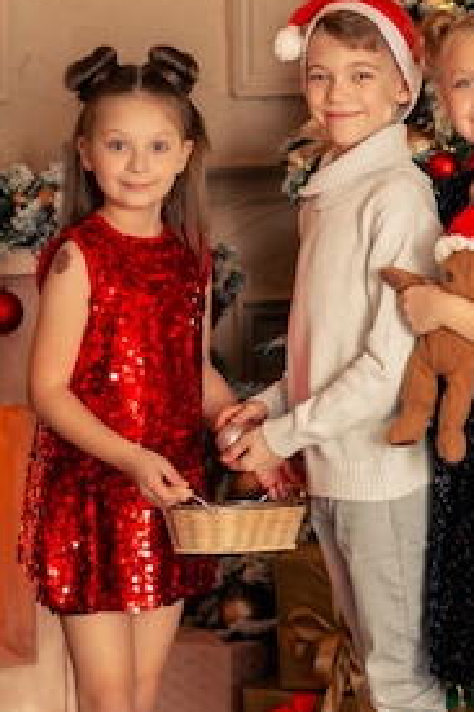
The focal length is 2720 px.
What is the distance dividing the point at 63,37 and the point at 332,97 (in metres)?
1.67

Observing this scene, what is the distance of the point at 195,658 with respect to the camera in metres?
5.12

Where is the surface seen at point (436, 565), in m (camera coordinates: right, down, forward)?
(0.29, 0.31, 4.02)

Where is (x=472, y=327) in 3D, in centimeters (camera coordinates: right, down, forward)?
(33, -4, 381)

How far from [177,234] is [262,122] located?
1.57 m

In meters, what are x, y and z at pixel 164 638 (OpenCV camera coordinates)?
(-0.11, 0.43, 4.18)

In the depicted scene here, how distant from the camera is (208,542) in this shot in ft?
12.5

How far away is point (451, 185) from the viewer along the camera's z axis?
409 cm

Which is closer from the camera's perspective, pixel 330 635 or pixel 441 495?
pixel 441 495

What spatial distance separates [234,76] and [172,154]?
164 centimetres

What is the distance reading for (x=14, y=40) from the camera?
18.1ft

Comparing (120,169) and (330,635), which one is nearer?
(120,169)

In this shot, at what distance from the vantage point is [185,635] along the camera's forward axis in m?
5.16

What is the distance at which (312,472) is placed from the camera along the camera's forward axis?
4.05 m

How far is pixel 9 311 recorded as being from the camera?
509cm

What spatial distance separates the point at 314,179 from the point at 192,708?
4.69 feet

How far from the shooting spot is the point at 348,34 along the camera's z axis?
398 centimetres

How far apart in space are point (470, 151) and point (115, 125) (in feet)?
3.89

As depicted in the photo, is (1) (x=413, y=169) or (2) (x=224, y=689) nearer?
(1) (x=413, y=169)

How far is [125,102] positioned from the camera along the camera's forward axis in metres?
4.01

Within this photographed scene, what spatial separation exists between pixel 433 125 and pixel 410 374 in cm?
128
